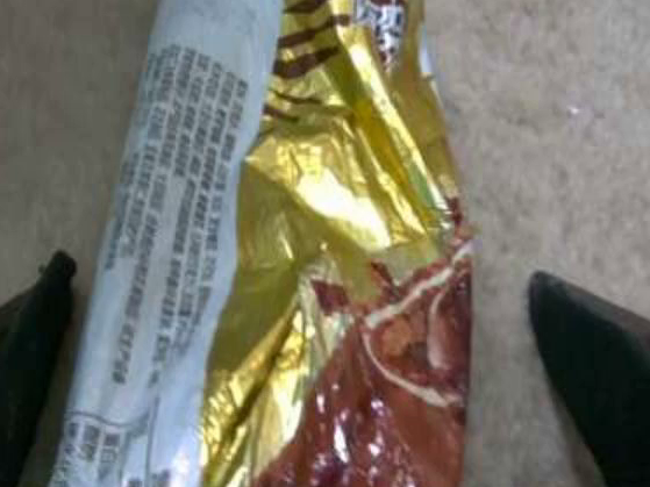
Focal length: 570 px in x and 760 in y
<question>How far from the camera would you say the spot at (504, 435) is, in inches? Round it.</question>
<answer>about 5in</answer>
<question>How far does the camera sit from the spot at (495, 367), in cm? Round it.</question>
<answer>about 12cm</answer>
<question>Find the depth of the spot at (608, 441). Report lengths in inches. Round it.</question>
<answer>about 4in</answer>
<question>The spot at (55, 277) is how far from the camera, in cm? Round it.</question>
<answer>about 11cm</answer>
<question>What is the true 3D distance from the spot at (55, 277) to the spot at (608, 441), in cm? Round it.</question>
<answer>about 11cm</answer>
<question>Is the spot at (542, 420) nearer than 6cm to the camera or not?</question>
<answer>nope</answer>
